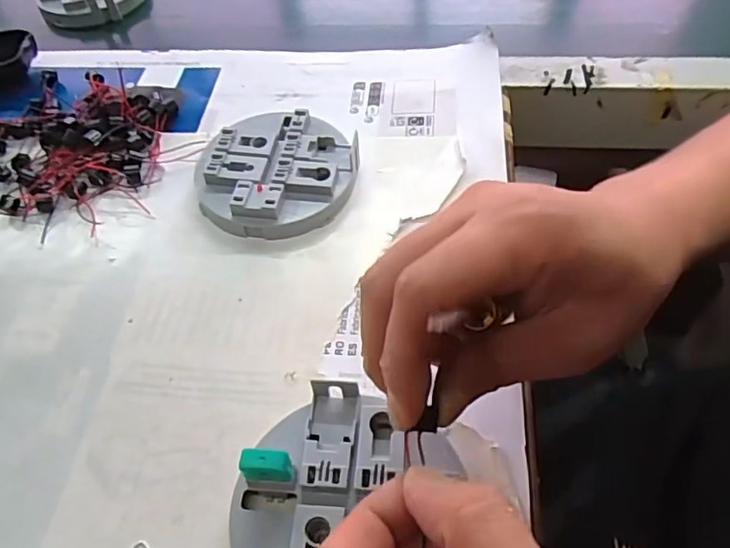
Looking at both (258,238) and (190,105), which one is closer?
(258,238)

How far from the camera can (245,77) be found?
455 millimetres

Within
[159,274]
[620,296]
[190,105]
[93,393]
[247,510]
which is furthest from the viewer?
[190,105]

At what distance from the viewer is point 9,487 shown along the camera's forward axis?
0.274 metres

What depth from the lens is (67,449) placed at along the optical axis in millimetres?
284

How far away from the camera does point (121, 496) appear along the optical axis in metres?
0.269

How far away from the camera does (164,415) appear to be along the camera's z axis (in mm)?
291

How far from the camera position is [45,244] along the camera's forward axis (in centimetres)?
36.2

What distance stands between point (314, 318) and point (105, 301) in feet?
0.409

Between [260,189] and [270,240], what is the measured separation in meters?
0.032

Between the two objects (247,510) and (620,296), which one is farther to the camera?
(247,510)

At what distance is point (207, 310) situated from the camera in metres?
0.329

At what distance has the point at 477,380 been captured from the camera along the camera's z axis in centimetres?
20.6

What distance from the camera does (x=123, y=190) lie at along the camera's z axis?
15.19 inches

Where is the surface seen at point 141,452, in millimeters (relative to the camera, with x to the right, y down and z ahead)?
(-110, 88, 281)

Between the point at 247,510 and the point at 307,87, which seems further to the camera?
the point at 307,87

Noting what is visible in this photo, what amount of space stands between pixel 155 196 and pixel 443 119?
207mm

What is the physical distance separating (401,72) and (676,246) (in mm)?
287

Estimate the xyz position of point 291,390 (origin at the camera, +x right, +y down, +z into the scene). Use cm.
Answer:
(-3.8, 6.0, 29.6)

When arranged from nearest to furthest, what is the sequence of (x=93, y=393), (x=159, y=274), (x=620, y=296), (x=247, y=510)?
(x=620, y=296) < (x=247, y=510) < (x=93, y=393) < (x=159, y=274)

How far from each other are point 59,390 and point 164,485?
0.275 feet

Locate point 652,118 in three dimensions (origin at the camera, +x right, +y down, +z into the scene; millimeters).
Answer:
(222, -120, 443)
